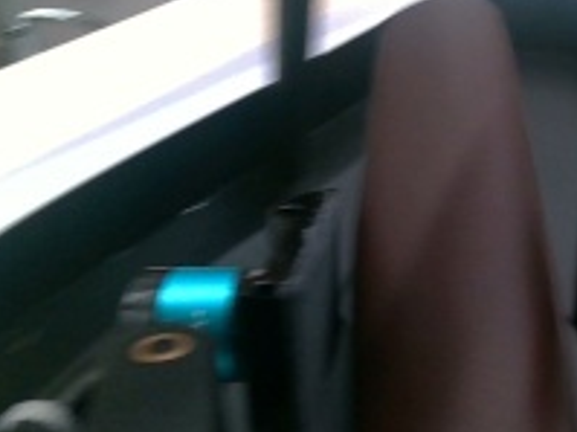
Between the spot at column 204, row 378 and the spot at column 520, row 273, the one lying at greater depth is the spot at column 520, row 273.
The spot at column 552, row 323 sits 3.9 in from the camera.
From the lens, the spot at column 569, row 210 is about 7.7 in away.
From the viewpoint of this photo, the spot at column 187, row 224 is 7.1 in away.
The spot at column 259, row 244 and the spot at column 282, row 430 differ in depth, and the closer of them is the spot at column 282, row 430.
